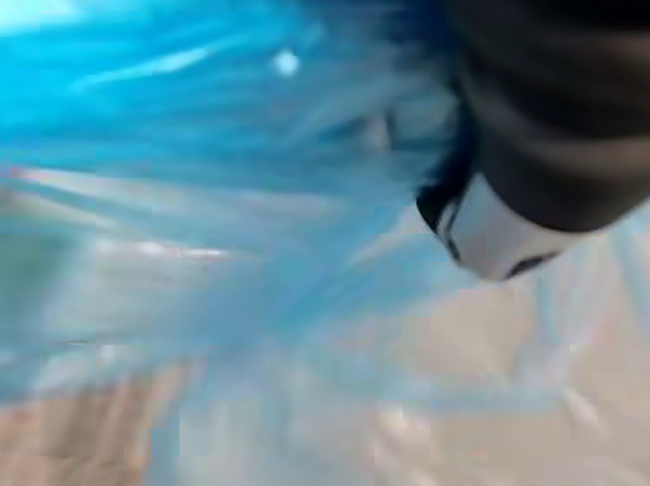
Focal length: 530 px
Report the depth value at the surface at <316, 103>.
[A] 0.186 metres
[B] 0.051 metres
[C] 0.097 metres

[C]

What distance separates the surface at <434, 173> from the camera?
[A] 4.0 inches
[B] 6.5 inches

[A]

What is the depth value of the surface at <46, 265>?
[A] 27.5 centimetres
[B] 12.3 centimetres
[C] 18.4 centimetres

[C]

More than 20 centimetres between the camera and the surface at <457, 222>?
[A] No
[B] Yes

[A]

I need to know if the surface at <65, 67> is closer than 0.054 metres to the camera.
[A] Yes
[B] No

[B]

